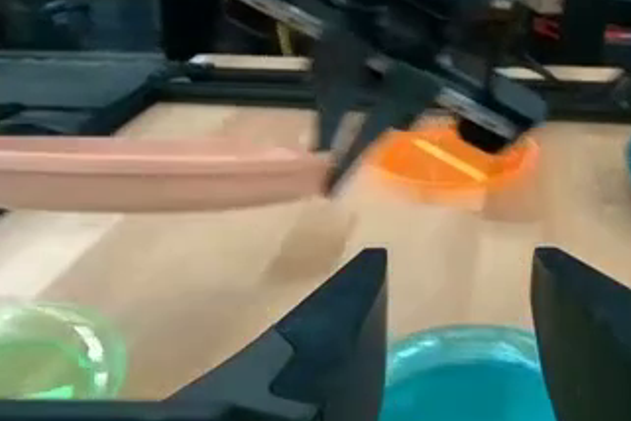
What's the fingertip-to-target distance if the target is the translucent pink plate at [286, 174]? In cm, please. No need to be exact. 20
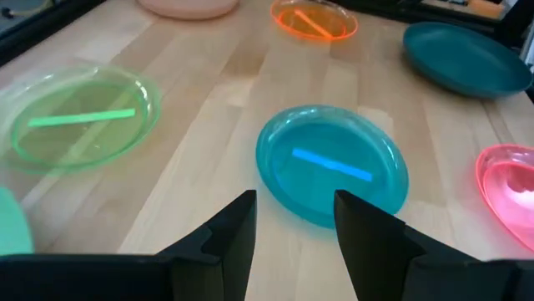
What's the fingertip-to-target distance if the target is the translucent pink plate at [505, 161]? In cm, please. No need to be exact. 35
